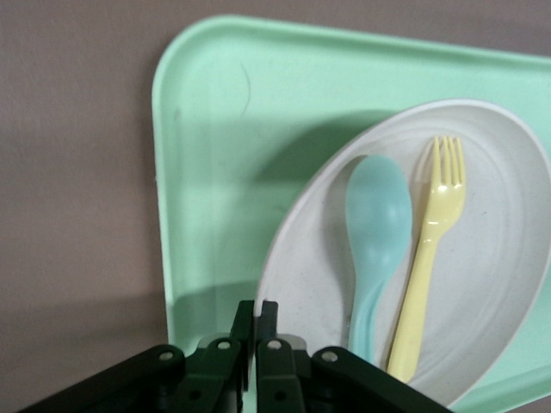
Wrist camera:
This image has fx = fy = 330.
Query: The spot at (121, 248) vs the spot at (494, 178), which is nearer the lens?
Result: spot at (121, 248)
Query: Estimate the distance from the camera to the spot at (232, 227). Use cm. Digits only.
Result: 15.6
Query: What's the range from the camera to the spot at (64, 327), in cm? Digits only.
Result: 14.6
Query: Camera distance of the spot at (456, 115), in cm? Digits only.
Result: 16.1
